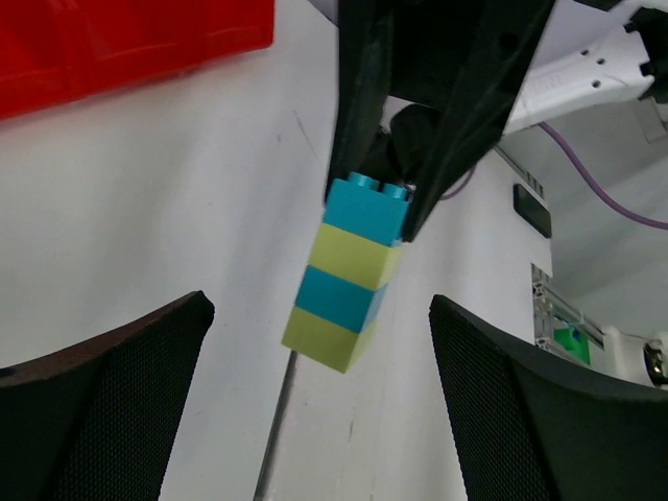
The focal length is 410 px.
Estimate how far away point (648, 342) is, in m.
0.878
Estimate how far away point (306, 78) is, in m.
0.563
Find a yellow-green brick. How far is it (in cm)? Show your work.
Position in the image: (344, 255)
Edges: (347, 280), (360, 237)
Size in pixels = √((360 - 347)² + (280 - 237)²) = 45 px
Real size ≈ 1.8 cm
Distance from the camera = focal length × real size / size in pixels = 410 × 1.8 / 45 = 16.4 cm
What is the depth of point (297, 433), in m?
0.406
